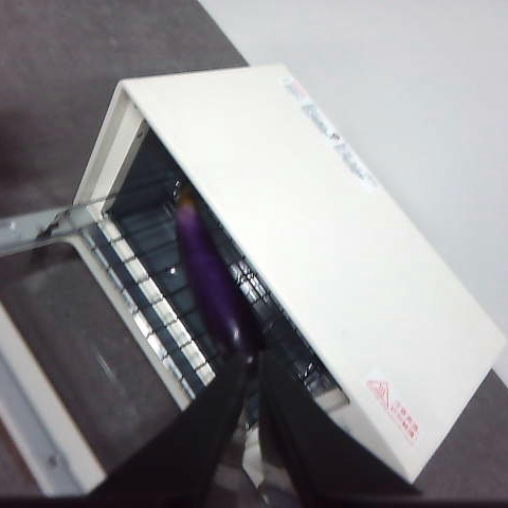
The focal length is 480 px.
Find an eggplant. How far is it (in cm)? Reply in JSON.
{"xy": [225, 311], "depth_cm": 39.6}
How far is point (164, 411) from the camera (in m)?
0.461
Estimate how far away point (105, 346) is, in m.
0.465
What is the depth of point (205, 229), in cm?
44.9
